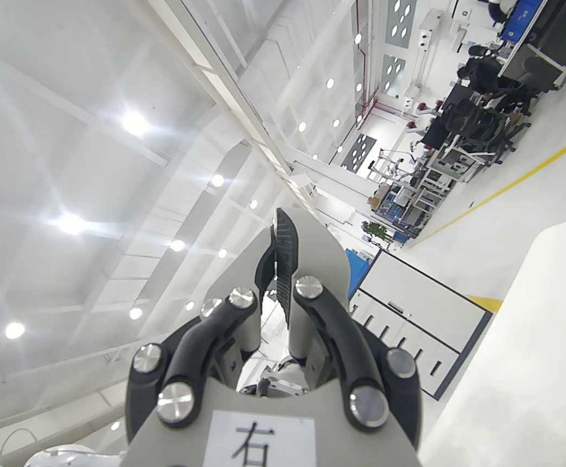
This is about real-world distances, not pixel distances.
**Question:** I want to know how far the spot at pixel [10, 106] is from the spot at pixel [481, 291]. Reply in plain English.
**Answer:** Roughly 439 cm.

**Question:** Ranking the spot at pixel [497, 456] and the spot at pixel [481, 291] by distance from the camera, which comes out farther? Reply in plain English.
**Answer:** The spot at pixel [481, 291], it's more distant.

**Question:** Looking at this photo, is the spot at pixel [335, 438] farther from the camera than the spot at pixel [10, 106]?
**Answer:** Nope.

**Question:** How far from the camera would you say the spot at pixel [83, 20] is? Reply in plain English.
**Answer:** It's 194 cm away.

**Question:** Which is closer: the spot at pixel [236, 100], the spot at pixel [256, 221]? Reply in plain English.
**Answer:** It looks like the spot at pixel [236, 100] is nearer.

